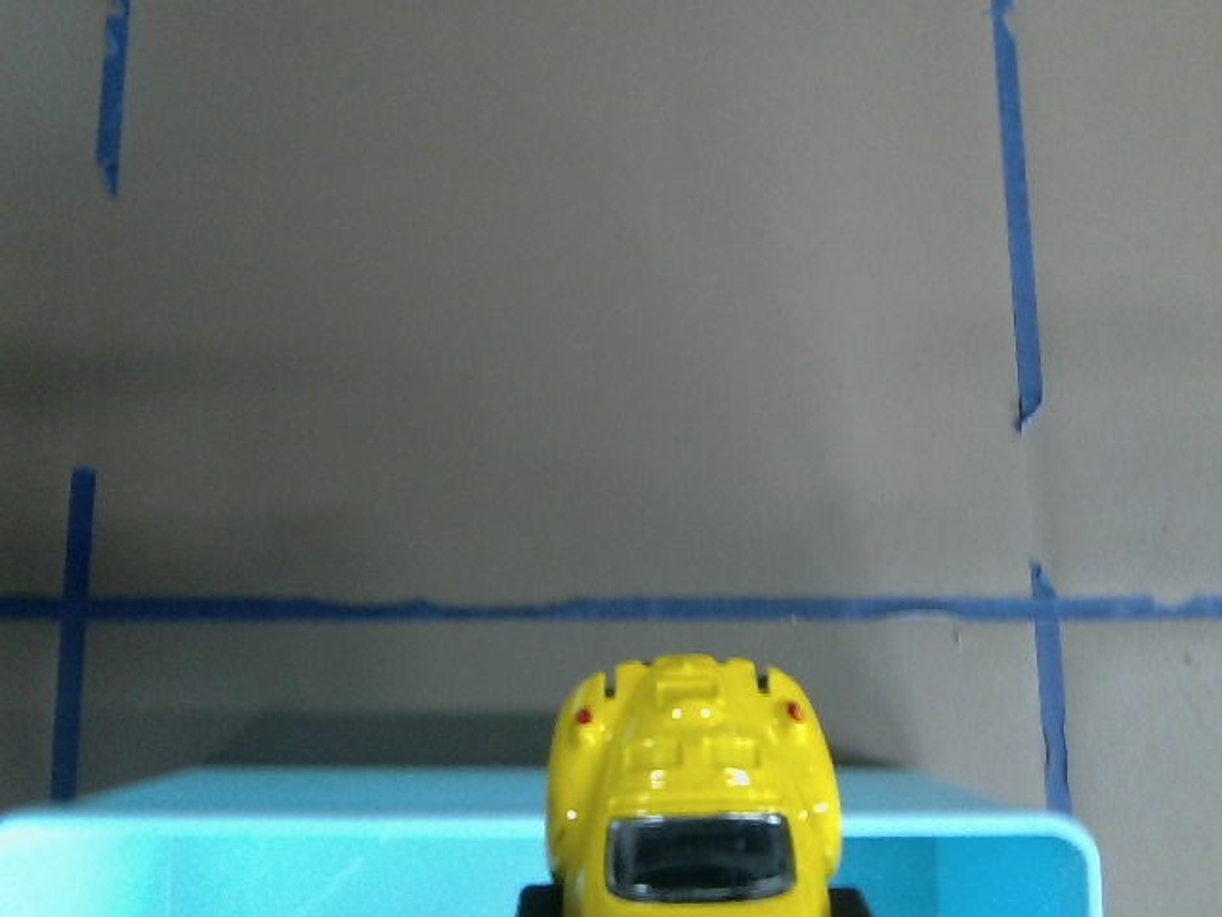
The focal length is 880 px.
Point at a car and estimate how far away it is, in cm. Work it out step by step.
Position in the image: (694, 801)
Endpoints: (548, 786), (835, 786)
Size in pixels = 835 - 548 = 287 px
Actual size ≈ 5.0 cm
Depth = focal length * actual size / size in pixels = 880 * 5.0 / 287 = 15.3 cm
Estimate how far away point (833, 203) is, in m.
0.388
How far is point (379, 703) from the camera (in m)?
0.358
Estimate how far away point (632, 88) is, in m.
0.393
